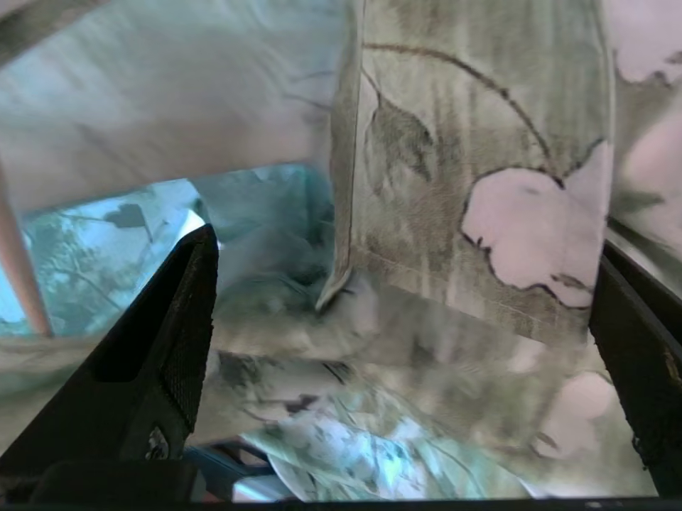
What's the camera's distance to the spot at pixel (x=254, y=485) (cm)? A rough figure will do. Say it as you would aloud.
Forty-five centimetres

What is the distance between the camera and the spot at pixel (x=399, y=463) (cm)? A rough figure will do. Say it as you would aloud.
Twenty-eight centimetres

Depth estimate for the spot at pixel (x=240, y=463), please. (in cm) A rough figure will do. Say it as you would aloud.
Forty-eight centimetres

The spot at pixel (x=254, y=485) and the spot at pixel (x=399, y=463): distance (cm)? A rough figure will do. Say it as you would aloud.
Twenty-three centimetres

